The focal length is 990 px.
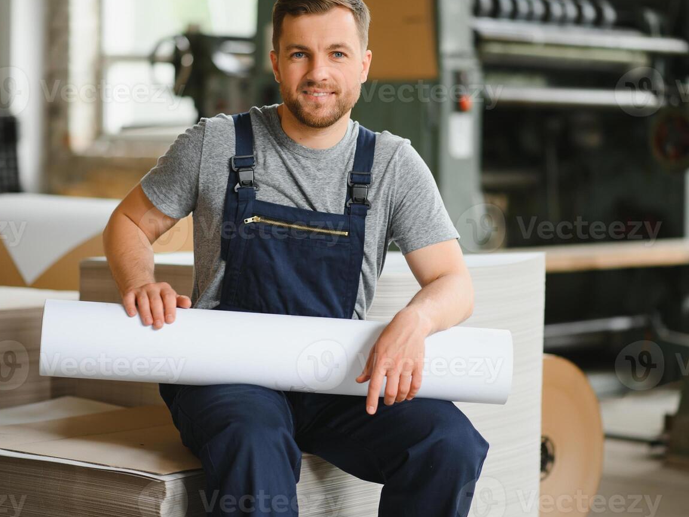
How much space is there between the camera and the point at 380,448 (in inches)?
71.6

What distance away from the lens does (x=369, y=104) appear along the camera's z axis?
4.35 metres

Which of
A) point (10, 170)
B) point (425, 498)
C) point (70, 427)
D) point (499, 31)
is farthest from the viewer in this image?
point (10, 170)

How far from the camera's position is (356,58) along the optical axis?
76.6 inches

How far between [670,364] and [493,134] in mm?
1583

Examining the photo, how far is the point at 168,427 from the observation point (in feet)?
6.81

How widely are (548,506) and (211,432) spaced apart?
1383mm

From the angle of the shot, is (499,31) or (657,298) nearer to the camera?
(499,31)

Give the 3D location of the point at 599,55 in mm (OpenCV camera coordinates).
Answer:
(1269, -1012, 4894)

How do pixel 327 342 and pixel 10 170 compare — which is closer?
pixel 327 342

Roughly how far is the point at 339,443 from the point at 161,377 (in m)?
0.36

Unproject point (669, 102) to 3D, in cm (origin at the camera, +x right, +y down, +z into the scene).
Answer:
(169, -81, 510)

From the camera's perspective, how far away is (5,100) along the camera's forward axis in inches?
323

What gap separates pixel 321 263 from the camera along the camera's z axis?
191 centimetres

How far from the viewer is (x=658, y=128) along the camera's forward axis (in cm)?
402

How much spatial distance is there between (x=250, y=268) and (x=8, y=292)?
1133mm

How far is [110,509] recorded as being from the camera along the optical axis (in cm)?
177

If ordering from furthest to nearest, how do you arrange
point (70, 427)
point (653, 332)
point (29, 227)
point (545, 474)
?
point (653, 332) > point (29, 227) > point (545, 474) > point (70, 427)

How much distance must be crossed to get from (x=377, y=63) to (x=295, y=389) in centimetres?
272

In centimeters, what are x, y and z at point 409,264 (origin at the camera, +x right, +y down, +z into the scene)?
(13, 1, 199)

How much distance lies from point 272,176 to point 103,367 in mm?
488

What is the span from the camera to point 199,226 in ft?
6.54

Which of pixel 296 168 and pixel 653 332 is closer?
pixel 296 168
